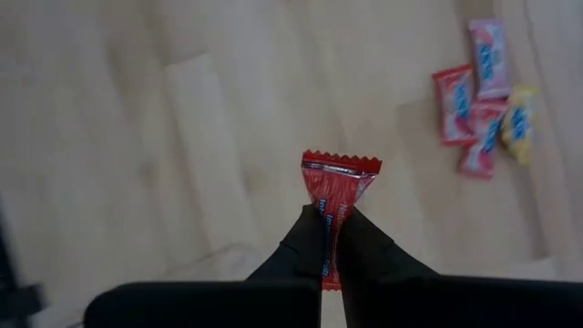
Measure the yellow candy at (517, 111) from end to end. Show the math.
Physical size ≈ 5.7 cm
Edges: (515, 157), (519, 85)
Size in pixels = √((519 - 515)² + (157 - 85)²) = 72 px
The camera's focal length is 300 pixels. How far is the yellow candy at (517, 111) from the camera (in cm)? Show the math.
Depth = focal length × physical size / size in pixels = 300 × 5.7 / 72 = 23.8 cm
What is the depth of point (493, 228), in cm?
24.2
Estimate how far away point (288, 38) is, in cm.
24.7
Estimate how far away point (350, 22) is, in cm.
24.1
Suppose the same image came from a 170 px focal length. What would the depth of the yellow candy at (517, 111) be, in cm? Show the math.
Depth = focal length × physical size / size in pixels = 170 × 5.7 / 72 = 13.5 cm
